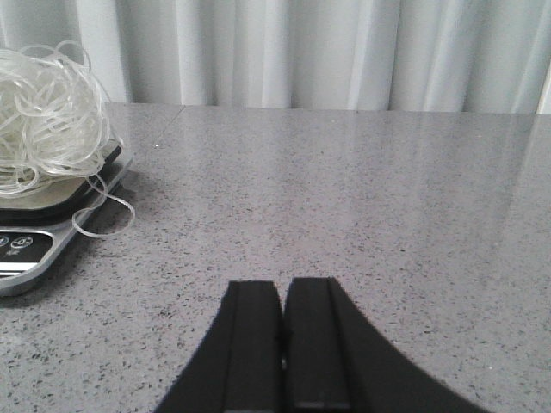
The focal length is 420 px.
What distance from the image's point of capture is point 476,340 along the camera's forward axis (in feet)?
0.762

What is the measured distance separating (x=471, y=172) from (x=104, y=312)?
15.15 inches

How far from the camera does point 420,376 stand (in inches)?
2.75

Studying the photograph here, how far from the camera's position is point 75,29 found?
0.675 metres

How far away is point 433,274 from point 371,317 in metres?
0.067

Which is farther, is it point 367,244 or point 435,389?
point 367,244

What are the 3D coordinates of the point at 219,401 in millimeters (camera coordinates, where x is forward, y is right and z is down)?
(67, -8, 32)

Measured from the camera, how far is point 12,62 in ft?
0.995

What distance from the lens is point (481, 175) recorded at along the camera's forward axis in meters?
0.446

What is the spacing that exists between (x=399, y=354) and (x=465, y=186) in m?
0.386

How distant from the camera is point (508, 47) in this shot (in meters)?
0.673

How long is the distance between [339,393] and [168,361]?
0.528 ft

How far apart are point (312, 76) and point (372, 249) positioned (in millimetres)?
455

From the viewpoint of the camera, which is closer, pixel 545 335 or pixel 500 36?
pixel 545 335

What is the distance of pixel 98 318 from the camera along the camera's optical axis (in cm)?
23.8

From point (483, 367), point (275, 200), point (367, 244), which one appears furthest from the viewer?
point (275, 200)

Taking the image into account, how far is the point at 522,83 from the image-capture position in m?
0.691

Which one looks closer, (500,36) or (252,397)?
(252,397)

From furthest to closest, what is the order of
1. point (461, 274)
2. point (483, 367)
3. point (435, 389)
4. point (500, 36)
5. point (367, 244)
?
point (500, 36) → point (367, 244) → point (461, 274) → point (483, 367) → point (435, 389)

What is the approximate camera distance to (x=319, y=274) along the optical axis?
0.927 feet

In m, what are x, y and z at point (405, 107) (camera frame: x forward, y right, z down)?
(0.714, 0.223, -0.150)

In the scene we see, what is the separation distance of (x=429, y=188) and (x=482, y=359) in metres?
0.217

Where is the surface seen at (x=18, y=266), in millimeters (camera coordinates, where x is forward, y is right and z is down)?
(246, -146, 40)
